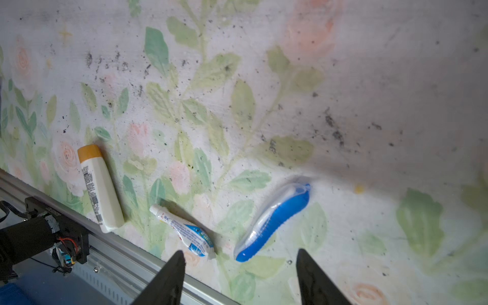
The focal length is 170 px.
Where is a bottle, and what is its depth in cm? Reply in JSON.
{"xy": [104, 200], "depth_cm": 23.9}
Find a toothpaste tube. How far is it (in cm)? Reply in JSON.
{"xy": [194, 236], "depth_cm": 20.4}
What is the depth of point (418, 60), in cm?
11.8
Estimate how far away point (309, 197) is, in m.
0.160
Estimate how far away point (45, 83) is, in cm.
28.3
